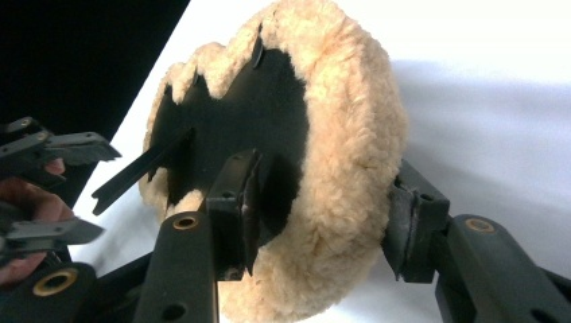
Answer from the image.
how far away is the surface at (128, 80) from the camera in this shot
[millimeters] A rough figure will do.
roughly 506 millimeters
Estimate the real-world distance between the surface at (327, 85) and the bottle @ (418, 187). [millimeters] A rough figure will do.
not found
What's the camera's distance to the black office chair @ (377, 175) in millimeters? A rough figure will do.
no black office chair visible
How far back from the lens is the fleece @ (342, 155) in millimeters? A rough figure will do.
roughly 78 millimeters
